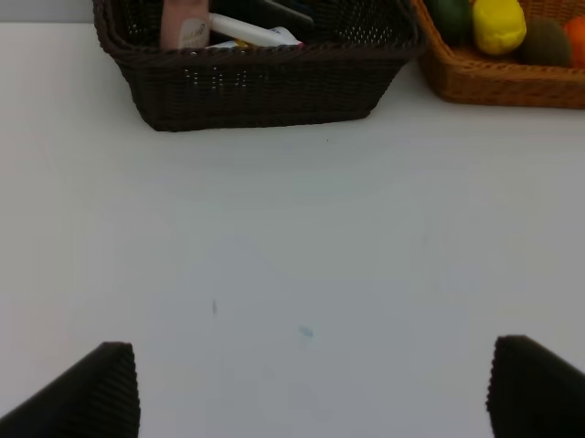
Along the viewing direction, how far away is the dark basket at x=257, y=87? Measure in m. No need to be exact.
Approx. 0.50 metres

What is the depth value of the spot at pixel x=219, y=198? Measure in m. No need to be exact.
Approx. 0.49 metres

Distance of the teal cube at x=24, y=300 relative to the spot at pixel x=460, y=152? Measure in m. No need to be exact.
Not in this picture

